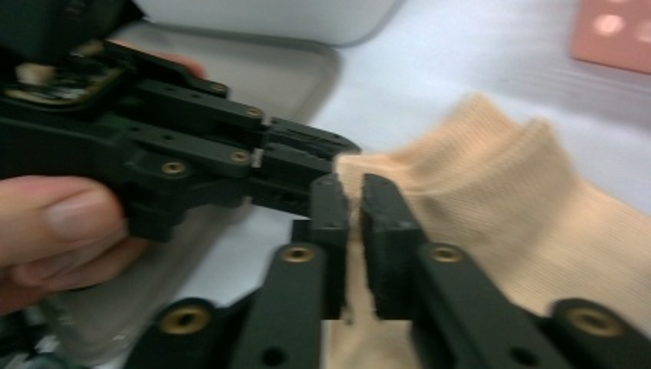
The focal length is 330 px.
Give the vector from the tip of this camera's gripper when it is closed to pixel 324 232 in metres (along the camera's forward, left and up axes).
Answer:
(-0.038, 0.009, -0.004)

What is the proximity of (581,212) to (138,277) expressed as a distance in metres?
0.200

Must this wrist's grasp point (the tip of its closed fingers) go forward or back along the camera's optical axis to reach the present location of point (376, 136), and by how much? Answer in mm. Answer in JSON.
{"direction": "forward", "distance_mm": 70}

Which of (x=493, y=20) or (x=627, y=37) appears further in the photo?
(x=493, y=20)

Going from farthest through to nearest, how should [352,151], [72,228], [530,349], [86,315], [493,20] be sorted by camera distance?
1. [493,20]
2. [86,315]
3. [352,151]
4. [72,228]
5. [530,349]

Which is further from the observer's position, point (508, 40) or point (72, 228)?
point (508, 40)

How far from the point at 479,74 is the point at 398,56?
0.053m

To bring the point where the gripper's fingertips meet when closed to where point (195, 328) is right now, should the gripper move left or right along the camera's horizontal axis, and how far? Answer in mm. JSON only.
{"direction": "left", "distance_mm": 29}

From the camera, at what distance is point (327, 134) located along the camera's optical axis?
0.465ft

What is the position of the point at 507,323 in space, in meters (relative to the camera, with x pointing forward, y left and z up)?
(0.051, -0.028, -0.022)

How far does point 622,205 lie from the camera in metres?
0.109

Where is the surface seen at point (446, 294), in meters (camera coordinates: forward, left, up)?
(0.058, -0.021, -0.019)

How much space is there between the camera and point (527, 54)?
0.178 meters

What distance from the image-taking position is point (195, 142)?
110mm

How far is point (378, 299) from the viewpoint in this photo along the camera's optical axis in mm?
78

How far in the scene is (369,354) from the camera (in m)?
0.108

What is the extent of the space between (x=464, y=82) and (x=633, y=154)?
0.081 metres

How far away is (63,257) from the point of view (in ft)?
0.406

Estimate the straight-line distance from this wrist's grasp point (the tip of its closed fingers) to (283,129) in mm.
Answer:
44

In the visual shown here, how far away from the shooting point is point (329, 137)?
0.140 meters

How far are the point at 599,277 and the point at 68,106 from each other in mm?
164

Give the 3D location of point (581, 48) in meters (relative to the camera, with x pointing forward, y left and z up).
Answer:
(0.157, -0.122, 0.064)

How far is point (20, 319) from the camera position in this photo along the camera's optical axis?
18.4cm

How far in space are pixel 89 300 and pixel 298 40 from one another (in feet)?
0.700

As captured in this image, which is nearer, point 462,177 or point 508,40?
point 462,177

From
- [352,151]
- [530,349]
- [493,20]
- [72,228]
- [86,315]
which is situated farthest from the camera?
[493,20]

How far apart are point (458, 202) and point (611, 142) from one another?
0.090m
